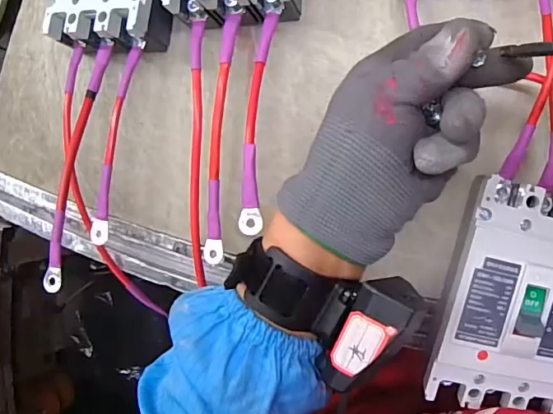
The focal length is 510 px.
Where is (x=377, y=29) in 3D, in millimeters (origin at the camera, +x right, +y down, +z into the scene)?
(72, -131, 352)

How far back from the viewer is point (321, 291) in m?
0.266

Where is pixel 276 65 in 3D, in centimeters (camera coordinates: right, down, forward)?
(-0.2, -10.5, 37.4)

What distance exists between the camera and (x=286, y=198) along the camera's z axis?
25.9cm

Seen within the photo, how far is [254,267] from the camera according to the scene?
27.0 cm

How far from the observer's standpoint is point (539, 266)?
0.874ft

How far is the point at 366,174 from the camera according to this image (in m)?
0.243

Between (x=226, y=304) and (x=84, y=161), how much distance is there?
0.718 ft

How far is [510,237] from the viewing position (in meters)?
0.275

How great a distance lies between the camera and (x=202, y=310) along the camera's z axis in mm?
280

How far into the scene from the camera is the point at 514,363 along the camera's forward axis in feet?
0.906

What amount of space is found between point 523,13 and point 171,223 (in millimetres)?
316

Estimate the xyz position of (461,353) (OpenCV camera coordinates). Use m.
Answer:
(0.105, 0.092, 0.283)

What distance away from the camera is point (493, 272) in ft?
0.901
